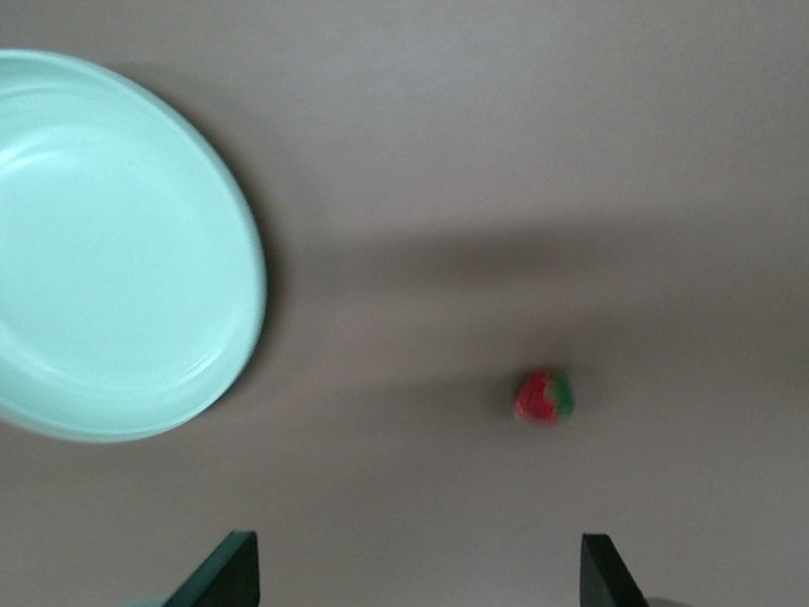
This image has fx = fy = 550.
How far in the gripper's pointing direction does the pale mint-green plate near x=133, y=276 lie beyond the fingertips? Roughly is fine.

About 141mm.

How far left or right should I steer the arm to line up with the pale mint-green plate near x=133, y=276? Roughly is fine.

Left 167mm.

